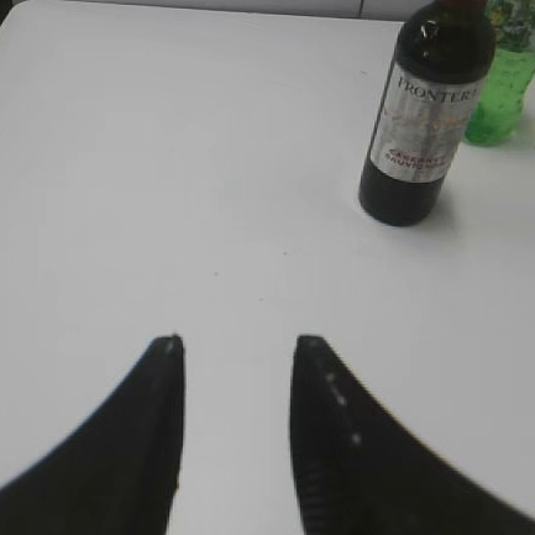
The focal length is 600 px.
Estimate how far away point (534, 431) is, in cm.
35.1
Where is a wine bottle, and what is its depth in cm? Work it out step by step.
Position in the image: (444, 50)
Endpoints: (391, 68), (479, 91)
Apparent size = sqrt((479 - 391)**2 + (91 - 68)**2) = 91 px
True size ~ 5.4 cm
Distance = focal length * true size / apparent size = 600 * 5.4 / 91 = 35.6 cm
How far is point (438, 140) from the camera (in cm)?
39.2
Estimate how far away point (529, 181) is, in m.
0.503
